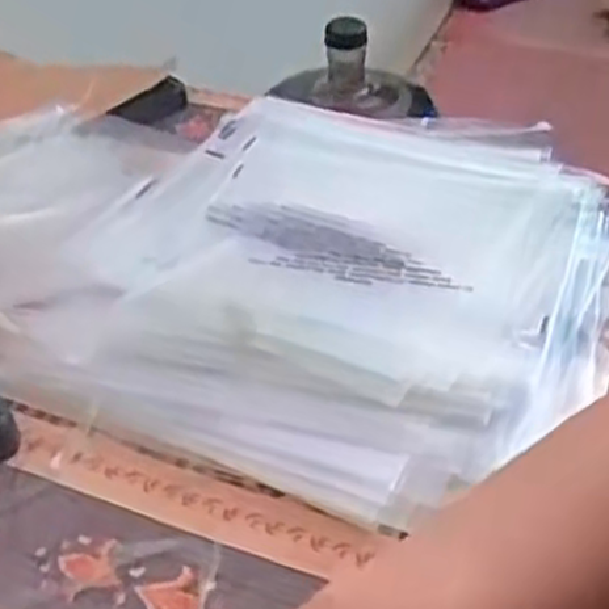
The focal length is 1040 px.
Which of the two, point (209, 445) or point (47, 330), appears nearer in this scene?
point (209, 445)

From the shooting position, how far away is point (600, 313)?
1.688 feet

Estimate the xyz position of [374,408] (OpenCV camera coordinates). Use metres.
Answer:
(0.030, 0.045, 0.449)

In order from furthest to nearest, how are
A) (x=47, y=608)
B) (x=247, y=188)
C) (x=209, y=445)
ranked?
(x=247, y=188) → (x=209, y=445) → (x=47, y=608)

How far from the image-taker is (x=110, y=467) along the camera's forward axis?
0.448 metres

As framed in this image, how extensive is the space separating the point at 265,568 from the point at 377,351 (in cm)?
11.1

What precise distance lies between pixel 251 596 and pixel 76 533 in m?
0.077

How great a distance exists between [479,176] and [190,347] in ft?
0.699

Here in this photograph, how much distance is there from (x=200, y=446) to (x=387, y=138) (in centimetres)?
27.4

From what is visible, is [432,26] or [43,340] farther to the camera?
[432,26]

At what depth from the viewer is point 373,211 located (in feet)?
1.853

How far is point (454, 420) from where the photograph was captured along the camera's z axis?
44.4cm

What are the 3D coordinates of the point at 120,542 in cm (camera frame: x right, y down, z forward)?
(-7.4, 9.5, 41.8)

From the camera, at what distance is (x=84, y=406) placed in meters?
0.467

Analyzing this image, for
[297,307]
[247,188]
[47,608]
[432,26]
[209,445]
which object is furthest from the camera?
[432,26]

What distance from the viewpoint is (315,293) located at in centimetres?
50.2

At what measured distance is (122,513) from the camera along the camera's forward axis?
1.415 ft

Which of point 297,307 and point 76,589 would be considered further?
point 297,307

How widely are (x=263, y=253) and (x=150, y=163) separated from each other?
11.7 centimetres

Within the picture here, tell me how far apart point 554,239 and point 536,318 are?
0.240 ft

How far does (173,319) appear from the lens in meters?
0.501

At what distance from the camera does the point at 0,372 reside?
1.597 feet

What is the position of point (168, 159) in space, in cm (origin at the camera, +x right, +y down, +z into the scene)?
(-8.1, -8.7, 62.2)
